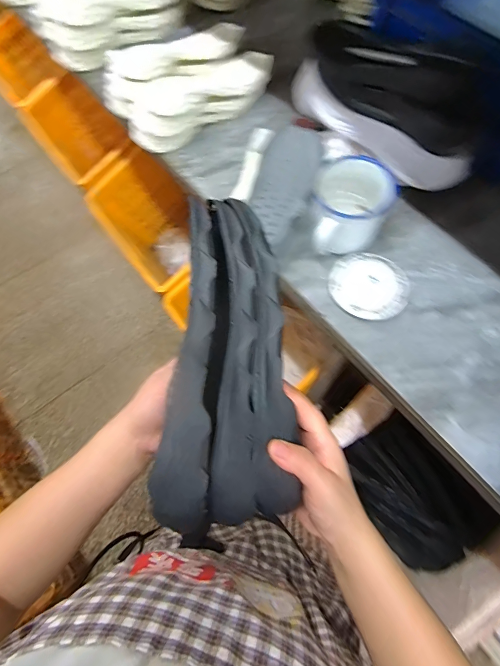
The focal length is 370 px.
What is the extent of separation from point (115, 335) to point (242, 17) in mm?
1151

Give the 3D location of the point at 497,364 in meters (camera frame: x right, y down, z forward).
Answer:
(0.333, 0.042, 0.501)

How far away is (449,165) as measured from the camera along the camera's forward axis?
0.52 metres

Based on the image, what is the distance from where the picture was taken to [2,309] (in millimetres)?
1637

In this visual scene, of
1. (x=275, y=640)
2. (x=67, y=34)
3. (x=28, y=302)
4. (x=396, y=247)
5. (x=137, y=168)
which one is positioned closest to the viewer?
(x=275, y=640)

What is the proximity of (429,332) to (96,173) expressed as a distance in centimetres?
118.6

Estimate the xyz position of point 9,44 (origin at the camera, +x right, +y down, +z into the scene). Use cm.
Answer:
(-106.7, -128.0, 165.1)

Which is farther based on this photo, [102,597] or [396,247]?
[396,247]

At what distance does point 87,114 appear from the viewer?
61.30 inches

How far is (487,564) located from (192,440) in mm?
927

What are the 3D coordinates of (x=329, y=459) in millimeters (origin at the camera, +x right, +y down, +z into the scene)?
(67, 106, 310)

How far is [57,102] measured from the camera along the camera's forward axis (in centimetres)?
149.0

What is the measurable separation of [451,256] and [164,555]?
1.813 feet

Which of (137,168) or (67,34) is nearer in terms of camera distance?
(67,34)

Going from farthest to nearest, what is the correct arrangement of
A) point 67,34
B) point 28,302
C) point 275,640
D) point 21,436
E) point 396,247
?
point 28,302 > point 21,436 > point 67,34 > point 396,247 > point 275,640

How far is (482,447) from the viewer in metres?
0.46

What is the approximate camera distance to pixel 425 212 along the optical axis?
23.40 inches

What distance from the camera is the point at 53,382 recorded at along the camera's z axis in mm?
1517

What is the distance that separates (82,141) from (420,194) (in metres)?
1.57

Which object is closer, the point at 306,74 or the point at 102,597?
the point at 102,597

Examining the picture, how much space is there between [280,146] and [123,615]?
64.4 cm

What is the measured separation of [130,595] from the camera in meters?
0.25

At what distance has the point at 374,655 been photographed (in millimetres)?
308
